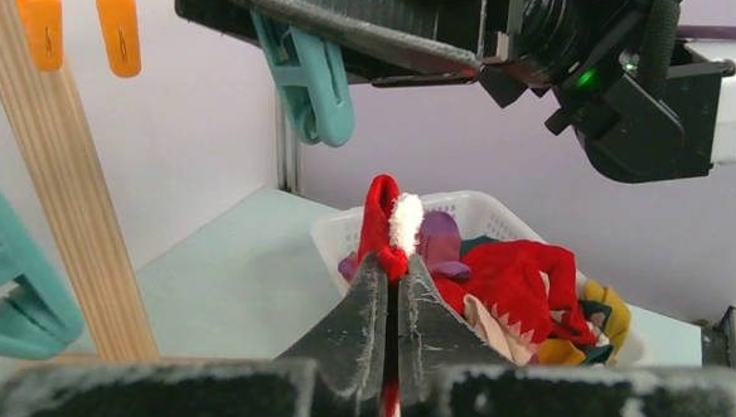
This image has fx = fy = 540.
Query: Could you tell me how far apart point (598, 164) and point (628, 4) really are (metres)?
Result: Close to 0.080 m.
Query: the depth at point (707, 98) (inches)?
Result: The camera is 9.7 in from point (707, 98).
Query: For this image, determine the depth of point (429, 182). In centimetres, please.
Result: Close to 87.1 cm.
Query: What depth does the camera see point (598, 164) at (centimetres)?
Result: Roughly 27.7 cm.
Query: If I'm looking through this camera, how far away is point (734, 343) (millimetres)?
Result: Somewhere near 676 mm.
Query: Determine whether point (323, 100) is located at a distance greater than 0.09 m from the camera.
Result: Yes
